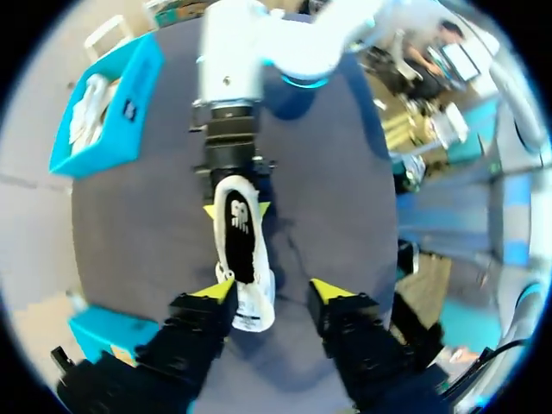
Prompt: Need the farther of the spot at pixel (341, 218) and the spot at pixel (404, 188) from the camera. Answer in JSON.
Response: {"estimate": "spot at pixel (404, 188)"}

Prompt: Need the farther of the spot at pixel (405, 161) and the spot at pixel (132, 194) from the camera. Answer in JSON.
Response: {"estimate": "spot at pixel (405, 161)"}

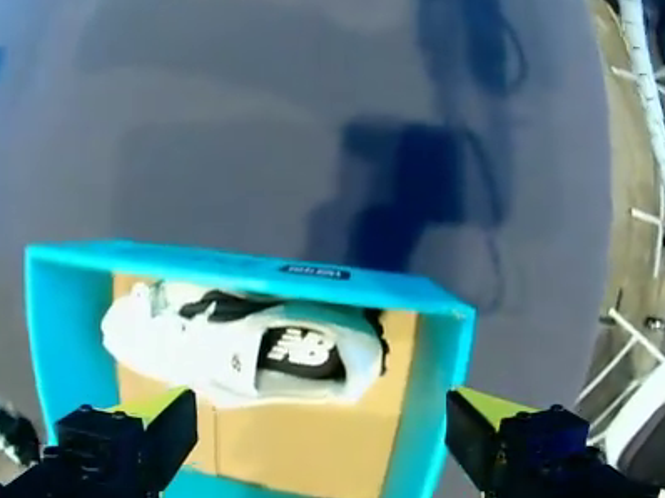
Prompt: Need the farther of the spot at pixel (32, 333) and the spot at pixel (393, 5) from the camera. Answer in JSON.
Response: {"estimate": "spot at pixel (393, 5)"}

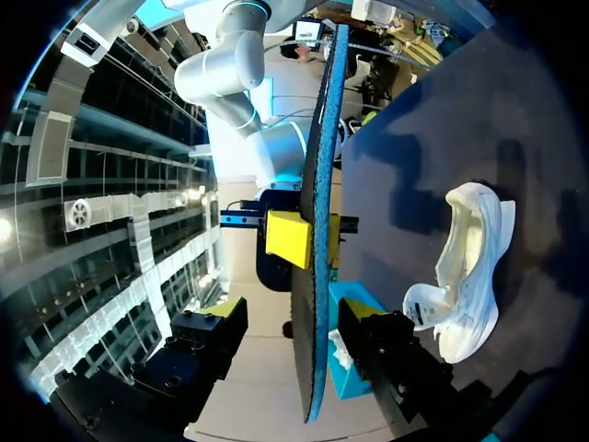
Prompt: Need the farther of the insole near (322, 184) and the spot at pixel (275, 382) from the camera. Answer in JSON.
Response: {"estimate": "spot at pixel (275, 382)"}

